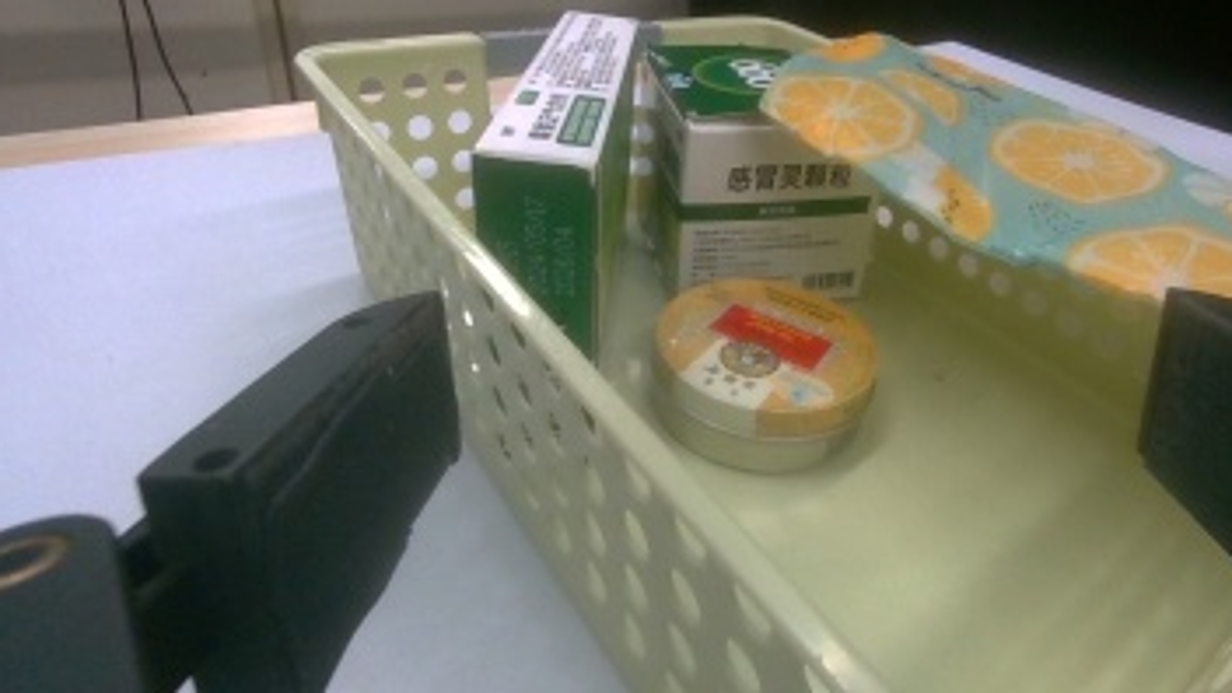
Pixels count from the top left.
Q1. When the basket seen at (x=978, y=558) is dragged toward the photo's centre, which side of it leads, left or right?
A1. left

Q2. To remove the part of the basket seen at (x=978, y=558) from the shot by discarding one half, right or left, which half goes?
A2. right

